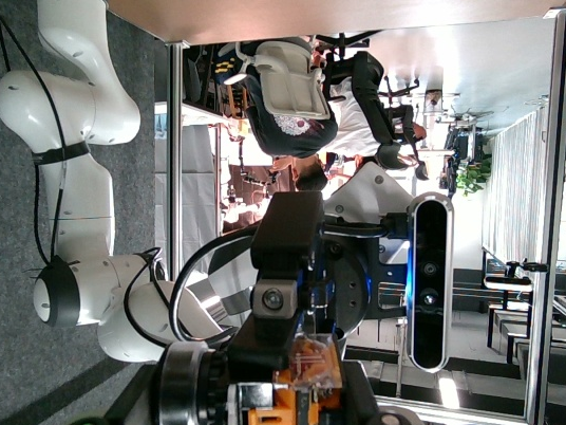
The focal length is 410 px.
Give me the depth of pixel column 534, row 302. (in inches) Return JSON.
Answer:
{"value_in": 47.8}
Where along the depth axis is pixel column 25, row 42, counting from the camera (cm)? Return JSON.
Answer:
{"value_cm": 91.7}
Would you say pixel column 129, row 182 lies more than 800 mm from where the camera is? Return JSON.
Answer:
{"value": true}
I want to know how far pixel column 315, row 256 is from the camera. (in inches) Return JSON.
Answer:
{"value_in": 6.6}
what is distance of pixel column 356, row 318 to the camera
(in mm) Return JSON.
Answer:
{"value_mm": 267}
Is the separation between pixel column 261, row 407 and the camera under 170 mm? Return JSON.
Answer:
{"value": true}
